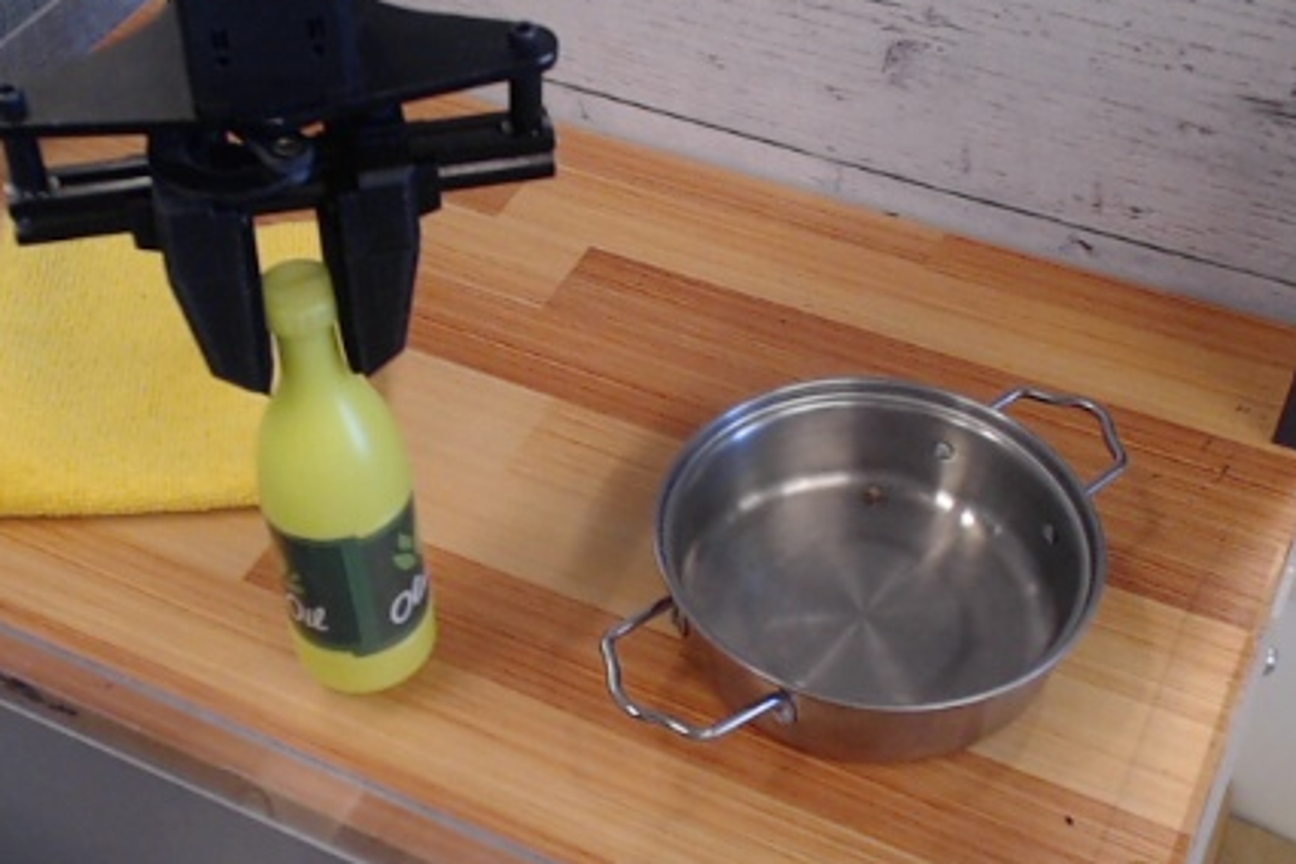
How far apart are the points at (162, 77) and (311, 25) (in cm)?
3.3
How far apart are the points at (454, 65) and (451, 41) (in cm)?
0.8
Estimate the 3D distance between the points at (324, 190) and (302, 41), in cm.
3.7
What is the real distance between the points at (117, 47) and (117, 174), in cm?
2.3
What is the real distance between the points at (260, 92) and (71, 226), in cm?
4.7
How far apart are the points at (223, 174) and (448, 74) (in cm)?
4.5
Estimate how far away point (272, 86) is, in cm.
31.6
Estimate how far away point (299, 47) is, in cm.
31.2
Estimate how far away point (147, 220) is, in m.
0.338
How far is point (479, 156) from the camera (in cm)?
34.4
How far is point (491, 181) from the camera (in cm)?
34.8
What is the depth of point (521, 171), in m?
0.348
